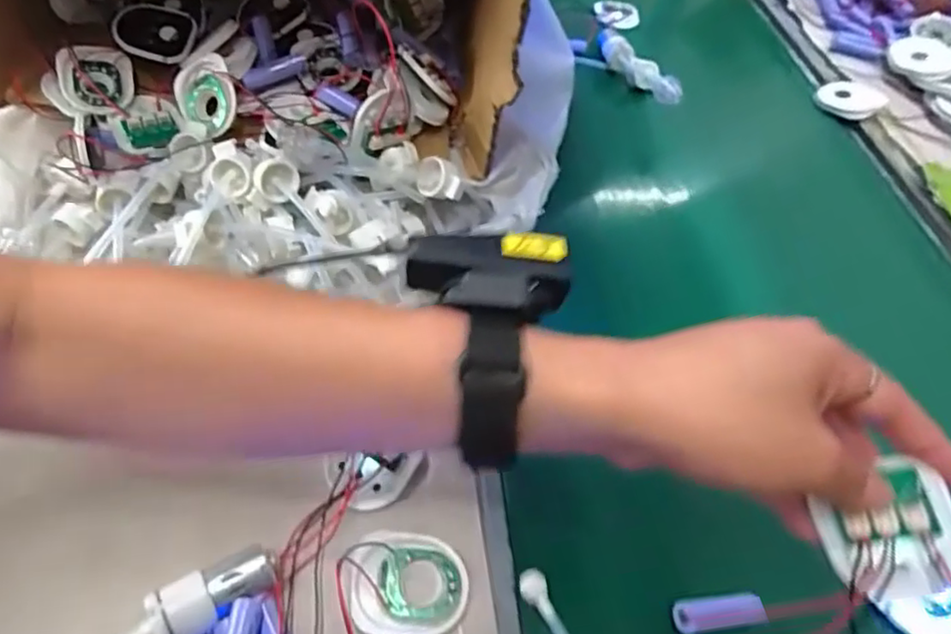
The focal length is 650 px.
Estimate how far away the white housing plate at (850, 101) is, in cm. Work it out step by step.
Edges: (814, 93), (885, 108)
Real size ≈ 7.3 cm
Apparent size = √((885 − 814)² + (108 − 93)²) = 73 px
Depth = focal length × real size / apparent size = 650 × 7.3 / 73 = 65.0 cm
